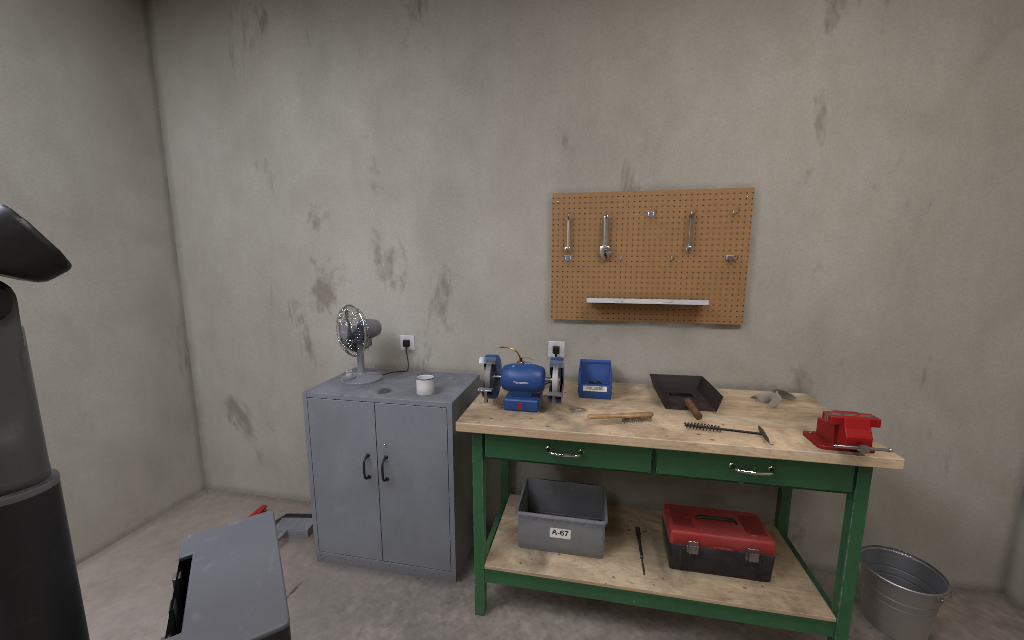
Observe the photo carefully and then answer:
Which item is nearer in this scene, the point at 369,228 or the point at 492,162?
the point at 492,162

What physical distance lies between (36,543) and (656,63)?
227.1 centimetres

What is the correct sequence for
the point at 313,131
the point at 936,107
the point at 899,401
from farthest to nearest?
the point at 313,131
the point at 899,401
the point at 936,107

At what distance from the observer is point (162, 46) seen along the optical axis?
2326mm

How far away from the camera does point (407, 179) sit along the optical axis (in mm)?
2161

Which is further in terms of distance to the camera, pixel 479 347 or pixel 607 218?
pixel 479 347

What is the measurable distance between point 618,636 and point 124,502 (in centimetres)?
266.3

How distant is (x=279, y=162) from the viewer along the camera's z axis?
2.29 m

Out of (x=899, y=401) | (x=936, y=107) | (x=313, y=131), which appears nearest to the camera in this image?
(x=936, y=107)

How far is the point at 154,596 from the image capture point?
188.1cm

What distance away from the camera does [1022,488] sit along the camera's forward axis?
182.0 centimetres

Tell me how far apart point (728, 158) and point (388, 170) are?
1661 mm

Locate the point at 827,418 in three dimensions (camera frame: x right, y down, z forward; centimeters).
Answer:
(103.7, 32.4, 135.2)

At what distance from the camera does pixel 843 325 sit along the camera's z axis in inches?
73.32

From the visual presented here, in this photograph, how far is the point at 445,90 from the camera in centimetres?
205.4

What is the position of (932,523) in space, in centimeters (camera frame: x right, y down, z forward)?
(195.7, 94.7, 191.3)

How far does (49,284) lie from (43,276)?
244.9 centimetres

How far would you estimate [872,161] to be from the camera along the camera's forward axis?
1747mm

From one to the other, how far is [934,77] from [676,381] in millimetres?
1606

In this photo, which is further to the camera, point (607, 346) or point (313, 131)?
point (313, 131)

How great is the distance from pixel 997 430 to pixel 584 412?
1.84 meters

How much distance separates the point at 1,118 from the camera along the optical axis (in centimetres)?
176.3

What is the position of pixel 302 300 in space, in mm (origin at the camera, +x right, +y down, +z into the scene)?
(-1220, -114, 2395)
